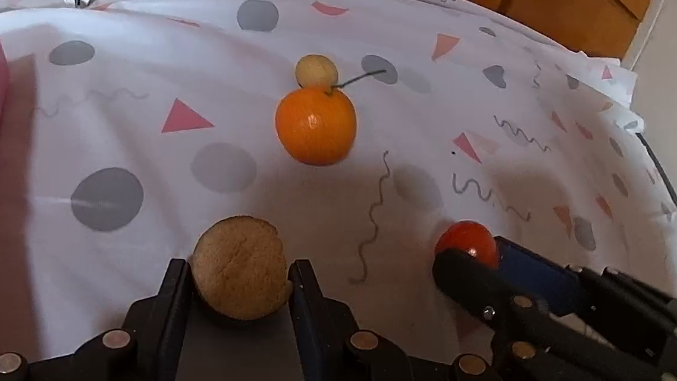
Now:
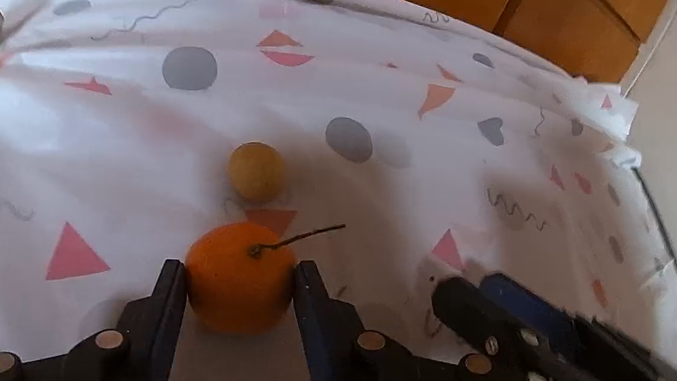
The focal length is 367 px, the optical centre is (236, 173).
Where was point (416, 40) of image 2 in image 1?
[429, 14]
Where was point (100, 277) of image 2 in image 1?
[206, 130]
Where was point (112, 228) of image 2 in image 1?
[213, 104]
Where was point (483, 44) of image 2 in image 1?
[489, 21]
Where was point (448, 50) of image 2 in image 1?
[456, 22]
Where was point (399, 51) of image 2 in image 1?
[415, 20]
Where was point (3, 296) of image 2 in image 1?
[126, 141]
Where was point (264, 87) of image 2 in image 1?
[313, 31]
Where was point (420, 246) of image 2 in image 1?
[442, 139]
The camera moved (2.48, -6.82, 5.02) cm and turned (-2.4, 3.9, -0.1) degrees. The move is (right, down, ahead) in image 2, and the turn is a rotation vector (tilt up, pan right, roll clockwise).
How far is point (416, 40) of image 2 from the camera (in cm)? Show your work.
In image 1: (429, 14)
Lens distortion: too large to triangulate
Estimated depth ≈ 29.5 cm
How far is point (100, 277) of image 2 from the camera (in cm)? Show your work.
In image 1: (206, 130)
Lens distortion: too large to triangulate
Estimated depth ≈ 12.9 cm
